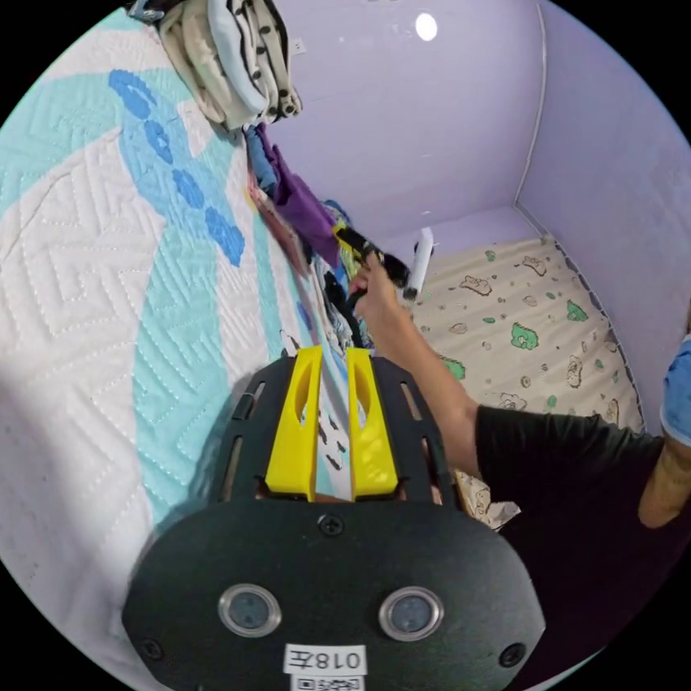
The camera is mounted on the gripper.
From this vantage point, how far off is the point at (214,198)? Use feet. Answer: 0.8ft
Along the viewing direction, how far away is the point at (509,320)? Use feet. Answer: 5.6ft
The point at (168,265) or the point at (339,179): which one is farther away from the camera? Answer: the point at (339,179)
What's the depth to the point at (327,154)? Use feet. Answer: 4.5ft
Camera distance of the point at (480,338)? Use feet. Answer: 5.6ft
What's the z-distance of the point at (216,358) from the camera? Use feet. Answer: 0.5ft
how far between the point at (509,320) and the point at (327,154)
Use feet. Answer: 6.6ft
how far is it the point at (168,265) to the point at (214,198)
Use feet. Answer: 0.6ft
